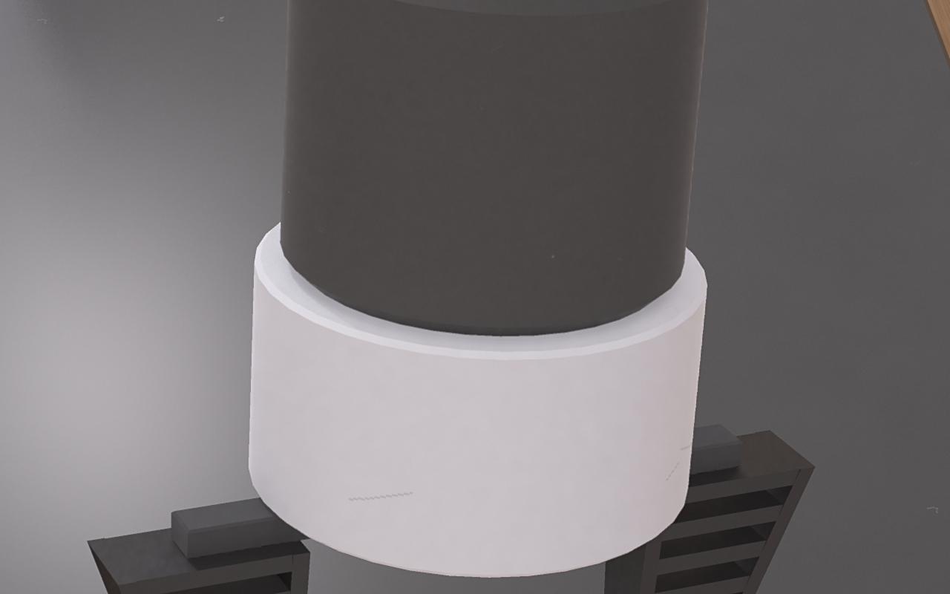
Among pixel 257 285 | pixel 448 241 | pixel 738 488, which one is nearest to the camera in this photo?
pixel 448 241

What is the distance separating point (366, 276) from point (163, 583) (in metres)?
0.07

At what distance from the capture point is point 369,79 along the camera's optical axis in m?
0.48

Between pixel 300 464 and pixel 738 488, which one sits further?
pixel 738 488

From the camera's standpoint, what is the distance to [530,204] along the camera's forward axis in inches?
18.96

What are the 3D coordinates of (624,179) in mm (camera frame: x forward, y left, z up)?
(487, -26, 20)

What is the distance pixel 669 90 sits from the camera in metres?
0.49

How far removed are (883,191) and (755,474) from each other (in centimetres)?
27.8

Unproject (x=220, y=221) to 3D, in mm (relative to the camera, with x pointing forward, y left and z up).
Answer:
(817, 73, 22)

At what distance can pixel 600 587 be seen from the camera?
2.454 ft

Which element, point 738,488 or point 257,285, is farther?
point 738,488

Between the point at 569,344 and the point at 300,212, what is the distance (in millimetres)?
54

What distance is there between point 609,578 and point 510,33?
0.15 meters

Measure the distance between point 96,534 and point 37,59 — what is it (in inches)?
6.61

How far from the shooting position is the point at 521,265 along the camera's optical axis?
48.6 cm

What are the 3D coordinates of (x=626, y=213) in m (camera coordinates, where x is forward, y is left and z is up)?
(0.491, -0.026, 0.014)

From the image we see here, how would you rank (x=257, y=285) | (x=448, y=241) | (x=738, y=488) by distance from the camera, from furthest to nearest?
(x=738, y=488) > (x=257, y=285) > (x=448, y=241)

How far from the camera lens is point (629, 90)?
0.48 m

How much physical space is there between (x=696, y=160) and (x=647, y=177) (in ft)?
1.12

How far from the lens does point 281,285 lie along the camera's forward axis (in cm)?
50.9

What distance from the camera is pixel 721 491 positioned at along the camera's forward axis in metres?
0.56

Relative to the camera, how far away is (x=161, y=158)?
2.723 feet
